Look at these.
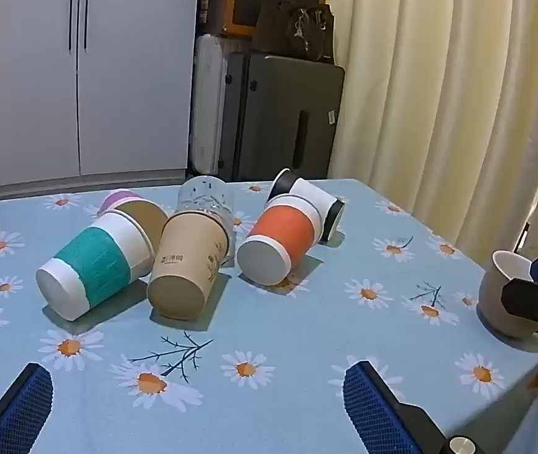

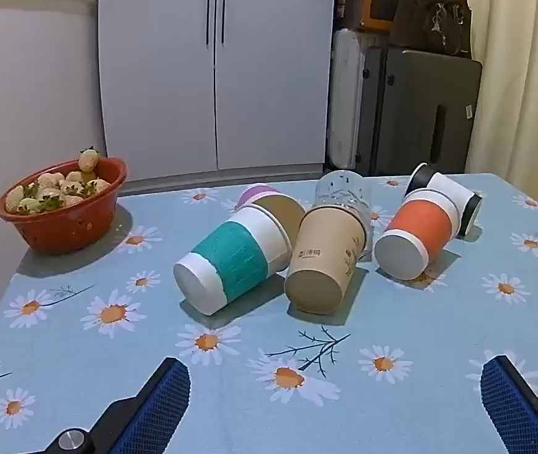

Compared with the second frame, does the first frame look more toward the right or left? Right
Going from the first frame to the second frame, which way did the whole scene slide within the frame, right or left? Right
